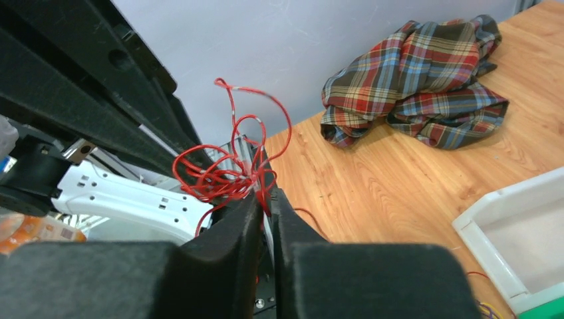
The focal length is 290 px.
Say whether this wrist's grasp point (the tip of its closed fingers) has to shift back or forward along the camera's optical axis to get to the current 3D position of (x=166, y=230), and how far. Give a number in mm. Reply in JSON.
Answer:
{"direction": "forward", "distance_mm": 245}

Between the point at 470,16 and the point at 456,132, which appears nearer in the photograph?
the point at 456,132

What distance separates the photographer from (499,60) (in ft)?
1.87

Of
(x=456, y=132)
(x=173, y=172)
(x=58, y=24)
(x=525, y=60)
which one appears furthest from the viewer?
(x=525, y=60)

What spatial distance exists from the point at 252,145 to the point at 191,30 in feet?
1.01

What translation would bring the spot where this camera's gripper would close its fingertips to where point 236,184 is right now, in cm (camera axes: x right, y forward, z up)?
(-1.7, 0.1, 0.6)

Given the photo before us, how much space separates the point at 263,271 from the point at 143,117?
415mm

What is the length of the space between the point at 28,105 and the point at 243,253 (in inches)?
4.00

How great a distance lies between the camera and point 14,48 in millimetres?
102

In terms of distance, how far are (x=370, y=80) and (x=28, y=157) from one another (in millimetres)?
519

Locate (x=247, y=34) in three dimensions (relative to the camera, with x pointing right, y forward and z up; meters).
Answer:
(-0.063, 0.559, 0.241)

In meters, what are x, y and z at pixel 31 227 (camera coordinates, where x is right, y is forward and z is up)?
(-0.512, 0.585, -0.144)

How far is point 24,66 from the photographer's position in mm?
105

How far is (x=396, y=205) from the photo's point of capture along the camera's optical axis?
47.4 centimetres

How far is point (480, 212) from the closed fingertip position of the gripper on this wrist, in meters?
0.35

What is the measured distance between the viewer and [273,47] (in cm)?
58.7

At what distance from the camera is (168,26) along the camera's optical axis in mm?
514

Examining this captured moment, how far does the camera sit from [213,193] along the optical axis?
0.468 ft

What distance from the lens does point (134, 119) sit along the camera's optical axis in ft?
0.43

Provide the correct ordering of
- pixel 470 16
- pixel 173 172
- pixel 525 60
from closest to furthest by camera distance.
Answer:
pixel 173 172 < pixel 525 60 < pixel 470 16

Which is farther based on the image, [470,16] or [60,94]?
[470,16]

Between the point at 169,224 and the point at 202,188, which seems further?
the point at 169,224

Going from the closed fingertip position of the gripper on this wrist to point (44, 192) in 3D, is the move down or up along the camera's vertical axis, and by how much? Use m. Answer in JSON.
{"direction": "down", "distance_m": 0.023}

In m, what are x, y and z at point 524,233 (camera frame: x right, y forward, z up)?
(0.332, 0.384, -0.103)

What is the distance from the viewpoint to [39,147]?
363mm

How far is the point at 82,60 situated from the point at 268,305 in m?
0.44

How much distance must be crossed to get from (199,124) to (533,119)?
2.119 ft
